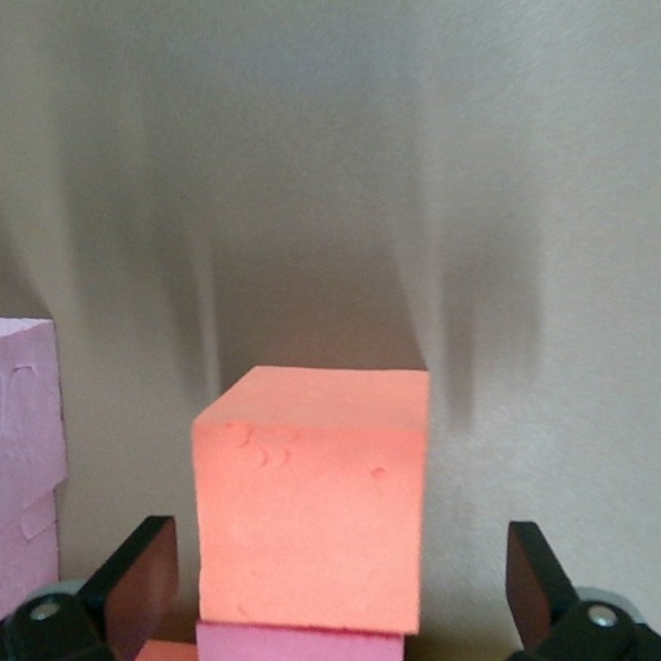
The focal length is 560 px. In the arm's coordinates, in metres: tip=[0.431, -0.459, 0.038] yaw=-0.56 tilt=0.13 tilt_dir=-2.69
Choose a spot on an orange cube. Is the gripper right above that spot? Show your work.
Orange cube: pixel (312, 495)
Spot straight below the gripper: (343, 550)
Offset right in the picture: about -0.005 m
Offset up in the picture: about 0.025 m
Picture right, in the arm's axes = (cos(yaw), sin(yaw)) = (cos(-0.56), sin(-0.56)) = (0.847, -0.531)
Picture up, in the arm's axes = (-sin(yaw), cos(yaw)) = (0.531, 0.847)
Move = offset right * picture right + offset up * picture up = -0.005 * (0.847, -0.531) + 0.025 * (0.531, 0.847) = (0.009, 0.024) m
Target = tip + move = (0.431, -0.459) + (0.009, 0.024) = (0.440, -0.435) m
Length of the move = sqrt(0.009^2 + 0.024^2) = 0.026 m
Lined up (within 0.02 m)? 0.026 >= 0.02, so no
